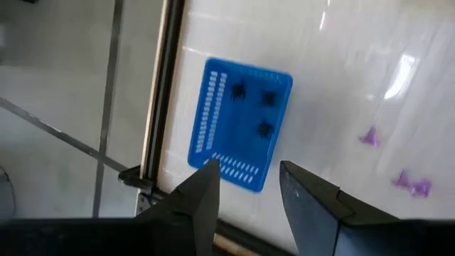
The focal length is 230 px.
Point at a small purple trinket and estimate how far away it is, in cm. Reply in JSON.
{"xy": [368, 139], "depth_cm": 28.6}
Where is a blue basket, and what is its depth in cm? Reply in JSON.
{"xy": [245, 91], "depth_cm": 33.3}
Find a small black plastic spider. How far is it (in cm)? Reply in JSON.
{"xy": [264, 127], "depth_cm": 33.2}
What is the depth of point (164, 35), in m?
0.366
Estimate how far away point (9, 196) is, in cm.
241.6
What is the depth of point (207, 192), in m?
0.073
